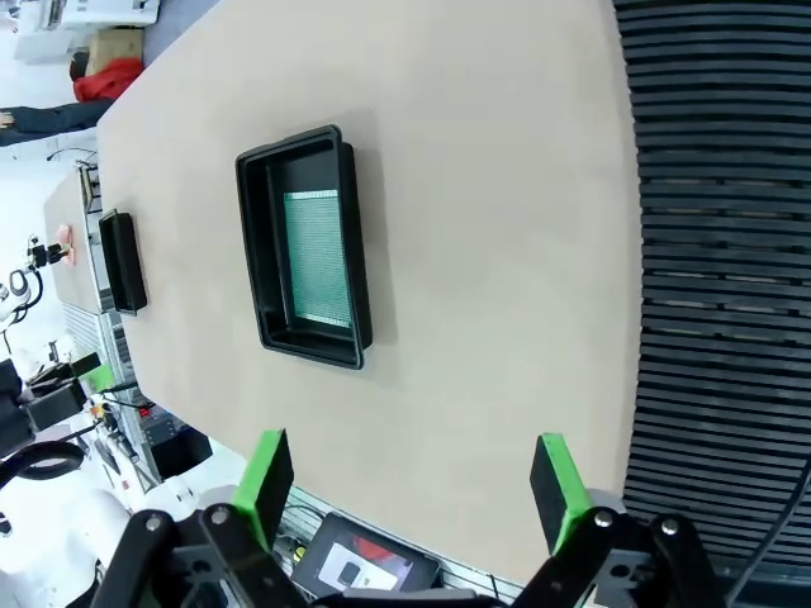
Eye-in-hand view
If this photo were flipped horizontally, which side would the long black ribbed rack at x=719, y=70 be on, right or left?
left

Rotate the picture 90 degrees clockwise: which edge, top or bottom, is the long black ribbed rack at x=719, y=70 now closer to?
bottom

